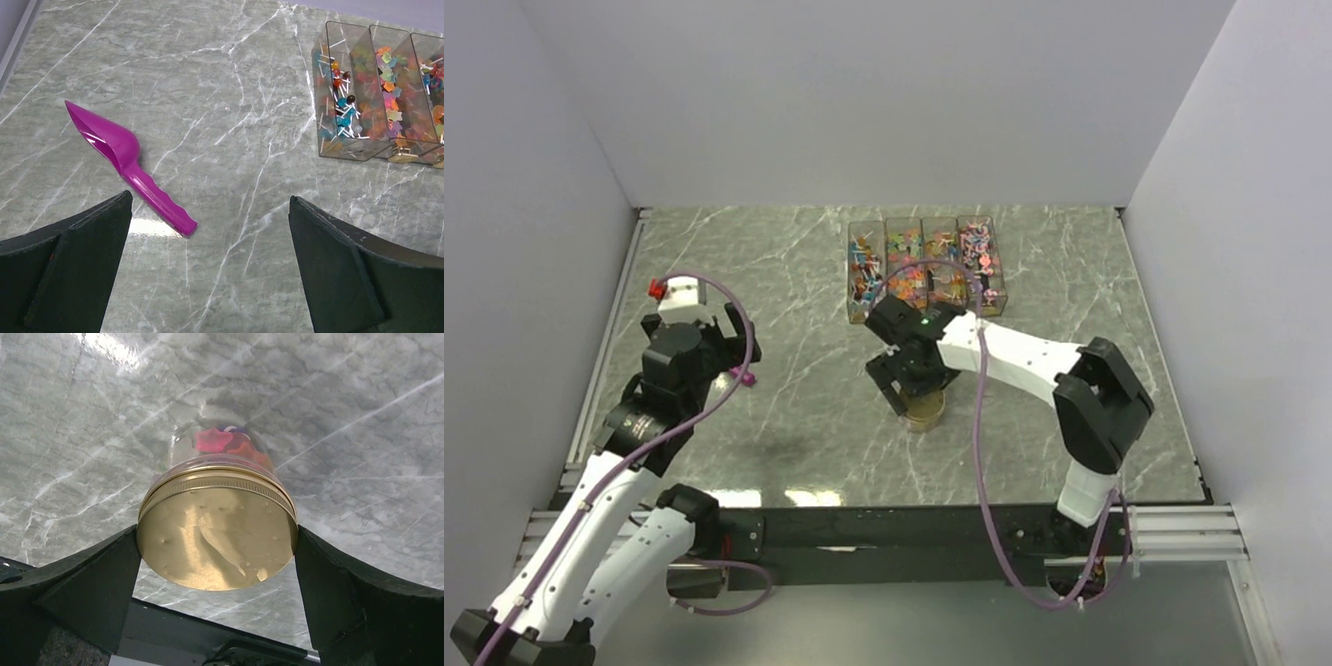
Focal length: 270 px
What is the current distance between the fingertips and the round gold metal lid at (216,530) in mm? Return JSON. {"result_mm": 22}
